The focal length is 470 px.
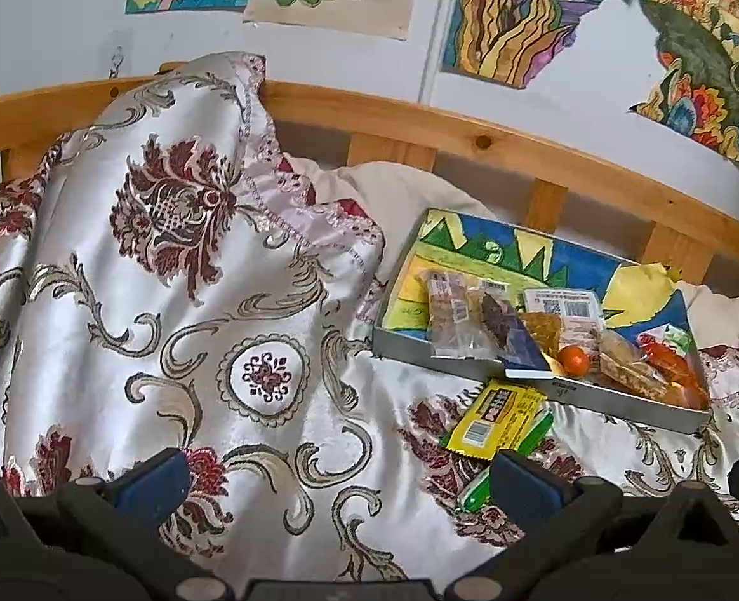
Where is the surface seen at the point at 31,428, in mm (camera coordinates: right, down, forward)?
(-162, 59, 177)

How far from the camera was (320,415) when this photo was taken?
13.34 inches

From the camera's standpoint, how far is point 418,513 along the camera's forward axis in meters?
0.285

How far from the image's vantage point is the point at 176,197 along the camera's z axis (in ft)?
1.276

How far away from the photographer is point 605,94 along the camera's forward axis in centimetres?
59.0

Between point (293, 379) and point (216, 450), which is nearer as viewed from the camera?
point (216, 450)

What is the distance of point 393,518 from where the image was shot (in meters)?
0.277

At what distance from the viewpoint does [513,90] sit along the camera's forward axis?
0.621 metres

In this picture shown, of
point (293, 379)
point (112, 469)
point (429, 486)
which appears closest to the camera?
point (112, 469)

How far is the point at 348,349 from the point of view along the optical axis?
1.434 ft

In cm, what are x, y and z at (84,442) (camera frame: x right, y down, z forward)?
(-15.4, 7.4, 21.2)

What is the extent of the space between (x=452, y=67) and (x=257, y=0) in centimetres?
32.3

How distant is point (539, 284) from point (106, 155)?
49.2 centimetres

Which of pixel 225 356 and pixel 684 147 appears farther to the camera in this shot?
pixel 684 147

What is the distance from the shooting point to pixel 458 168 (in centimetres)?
63.3

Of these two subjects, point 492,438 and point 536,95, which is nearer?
point 492,438

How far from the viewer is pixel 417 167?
2.082ft

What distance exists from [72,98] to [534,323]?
56.8 cm

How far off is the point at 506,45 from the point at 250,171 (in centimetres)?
41.0

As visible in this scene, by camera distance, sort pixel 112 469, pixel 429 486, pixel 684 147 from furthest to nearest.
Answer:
pixel 684 147 → pixel 429 486 → pixel 112 469

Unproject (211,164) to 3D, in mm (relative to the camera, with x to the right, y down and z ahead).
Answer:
(-150, -133, 422)

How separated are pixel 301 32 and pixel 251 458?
63.5 centimetres

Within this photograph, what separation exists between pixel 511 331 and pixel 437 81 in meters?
0.410
